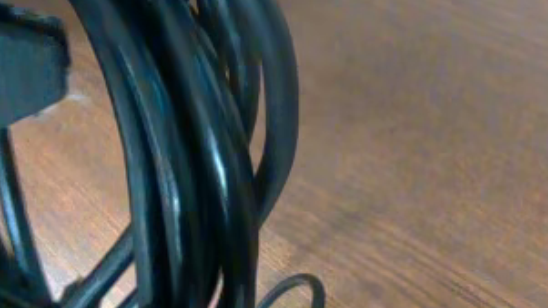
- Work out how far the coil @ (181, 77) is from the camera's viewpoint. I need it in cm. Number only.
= 10.7
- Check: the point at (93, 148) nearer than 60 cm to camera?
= Yes
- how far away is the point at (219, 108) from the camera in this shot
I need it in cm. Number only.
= 10.8
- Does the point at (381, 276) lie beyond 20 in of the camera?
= No
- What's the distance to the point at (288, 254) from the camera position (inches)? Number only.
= 13.7
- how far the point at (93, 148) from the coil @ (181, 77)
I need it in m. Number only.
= 0.369
